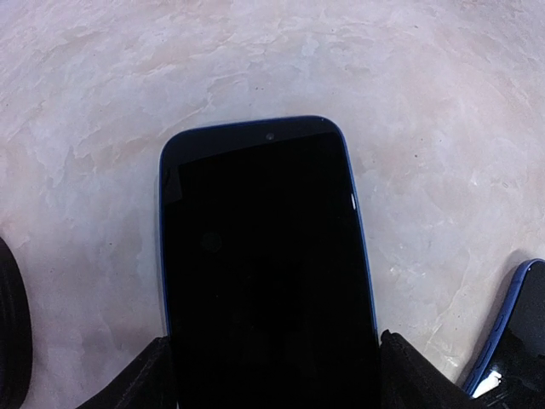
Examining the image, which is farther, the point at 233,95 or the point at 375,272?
the point at 233,95

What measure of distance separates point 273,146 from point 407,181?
0.186 ft

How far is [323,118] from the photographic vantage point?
4.52 inches

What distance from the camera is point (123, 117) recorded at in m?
0.135

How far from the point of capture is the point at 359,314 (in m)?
0.094

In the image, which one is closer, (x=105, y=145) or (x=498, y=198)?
(x=498, y=198)

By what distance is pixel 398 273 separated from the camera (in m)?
0.106

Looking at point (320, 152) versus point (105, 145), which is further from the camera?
point (105, 145)

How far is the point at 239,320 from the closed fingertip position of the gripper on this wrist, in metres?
0.018

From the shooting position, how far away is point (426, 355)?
0.095m

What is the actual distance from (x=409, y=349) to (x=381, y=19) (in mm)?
168

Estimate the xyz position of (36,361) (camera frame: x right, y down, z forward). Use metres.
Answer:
(-0.117, 0.077, 0.101)

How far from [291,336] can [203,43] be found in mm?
149

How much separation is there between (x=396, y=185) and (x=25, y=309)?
0.600ft

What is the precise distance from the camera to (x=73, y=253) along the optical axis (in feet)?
0.380

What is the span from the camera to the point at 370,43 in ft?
0.457

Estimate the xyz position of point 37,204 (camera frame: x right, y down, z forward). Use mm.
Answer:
(-124, 0, 125)

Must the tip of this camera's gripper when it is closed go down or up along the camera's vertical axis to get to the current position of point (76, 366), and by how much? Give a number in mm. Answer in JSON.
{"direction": "down", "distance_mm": 22}

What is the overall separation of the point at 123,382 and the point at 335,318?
2.68 inches

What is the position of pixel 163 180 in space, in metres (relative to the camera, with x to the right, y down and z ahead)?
(-0.041, -0.009, 0.108)

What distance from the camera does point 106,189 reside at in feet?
0.406

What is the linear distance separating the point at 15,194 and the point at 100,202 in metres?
0.069

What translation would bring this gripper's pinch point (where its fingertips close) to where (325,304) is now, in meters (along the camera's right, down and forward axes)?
(0.016, -0.018, 0.001)

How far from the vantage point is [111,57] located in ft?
0.492

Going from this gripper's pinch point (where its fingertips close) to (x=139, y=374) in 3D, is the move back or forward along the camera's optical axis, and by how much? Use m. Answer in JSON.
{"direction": "back", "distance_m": 0.026}
